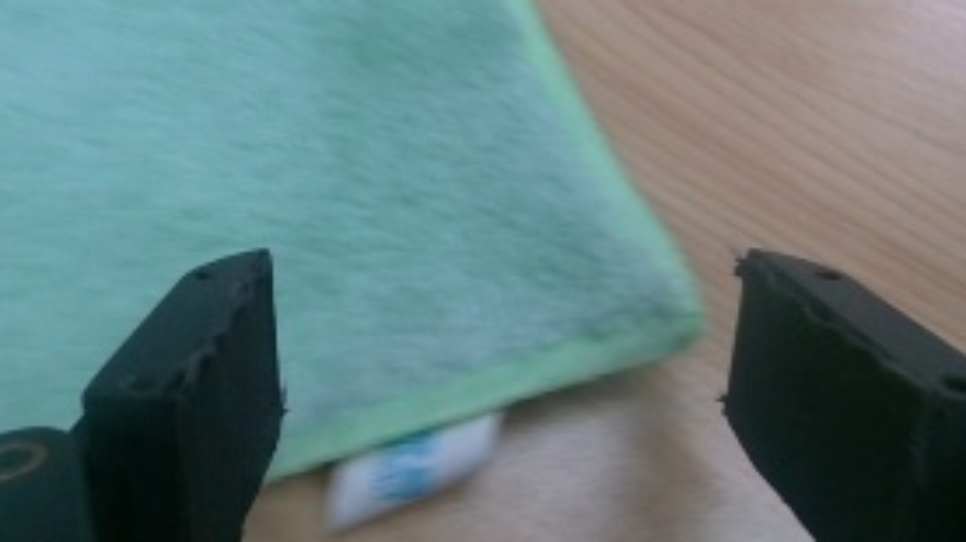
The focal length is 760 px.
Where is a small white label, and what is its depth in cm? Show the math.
Position in the image: (414, 470)
Edge pixels: (328, 502), (500, 433)
Apparent size = √((500 - 328)² + (502 - 433)²) = 185 px
Actual size ≈ 2.8 cm
Depth = focal length · actual size / apparent size = 760 · 2.8 / 185 = 11.5 cm
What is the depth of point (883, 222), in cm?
13.6
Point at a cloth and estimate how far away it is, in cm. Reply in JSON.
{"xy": [120, 103], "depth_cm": 14.5}
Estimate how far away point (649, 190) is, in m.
0.138
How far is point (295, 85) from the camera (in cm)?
14.7
